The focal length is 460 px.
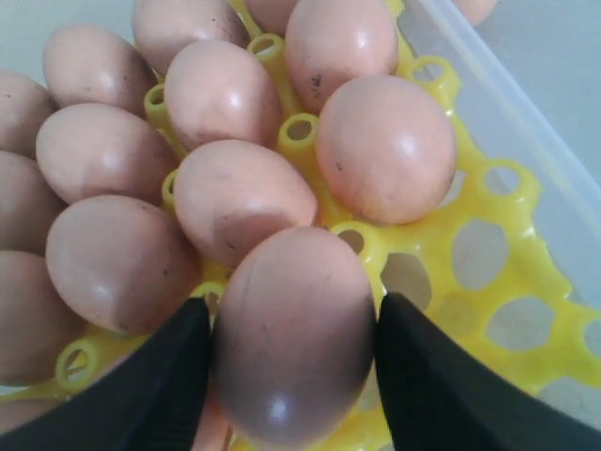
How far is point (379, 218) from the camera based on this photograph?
0.467 ft

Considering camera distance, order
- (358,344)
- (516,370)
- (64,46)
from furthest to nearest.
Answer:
(64,46)
(516,370)
(358,344)

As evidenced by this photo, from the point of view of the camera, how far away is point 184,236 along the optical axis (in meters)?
0.153

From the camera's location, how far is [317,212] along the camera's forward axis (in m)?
0.149

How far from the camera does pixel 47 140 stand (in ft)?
0.532

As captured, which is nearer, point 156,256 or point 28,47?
point 156,256

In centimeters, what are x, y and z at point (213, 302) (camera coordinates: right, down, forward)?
(-2.7, 3.0, 14.5)

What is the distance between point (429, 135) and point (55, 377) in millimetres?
139

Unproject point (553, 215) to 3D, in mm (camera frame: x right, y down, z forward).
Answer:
(96, 3, 176)

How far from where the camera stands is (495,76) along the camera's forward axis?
0.209m

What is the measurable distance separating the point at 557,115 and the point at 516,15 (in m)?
0.059

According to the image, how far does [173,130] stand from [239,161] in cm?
4.6

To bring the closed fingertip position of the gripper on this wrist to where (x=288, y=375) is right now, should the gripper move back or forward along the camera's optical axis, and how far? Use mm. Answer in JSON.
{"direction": "back", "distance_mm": 25}

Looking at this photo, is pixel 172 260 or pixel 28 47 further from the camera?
pixel 28 47

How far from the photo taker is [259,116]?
16.0 centimetres

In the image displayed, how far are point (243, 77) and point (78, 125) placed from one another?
0.198ft

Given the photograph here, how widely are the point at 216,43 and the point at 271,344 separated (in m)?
0.108

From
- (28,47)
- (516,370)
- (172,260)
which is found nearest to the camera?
(516,370)

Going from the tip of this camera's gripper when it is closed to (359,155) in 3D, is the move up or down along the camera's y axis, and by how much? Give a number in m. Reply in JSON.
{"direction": "up", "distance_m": 0.046}

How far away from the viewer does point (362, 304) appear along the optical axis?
0.106 metres

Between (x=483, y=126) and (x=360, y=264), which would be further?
(x=483, y=126)

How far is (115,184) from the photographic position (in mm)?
162

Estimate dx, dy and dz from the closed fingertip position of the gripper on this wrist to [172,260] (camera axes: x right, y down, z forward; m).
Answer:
(-0.040, -0.015, 0.027)

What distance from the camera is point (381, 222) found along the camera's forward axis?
14.4 cm

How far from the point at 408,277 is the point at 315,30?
0.088m

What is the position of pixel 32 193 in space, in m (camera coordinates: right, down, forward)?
(-0.099, -0.005, 0.174)

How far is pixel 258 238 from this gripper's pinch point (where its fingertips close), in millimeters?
28
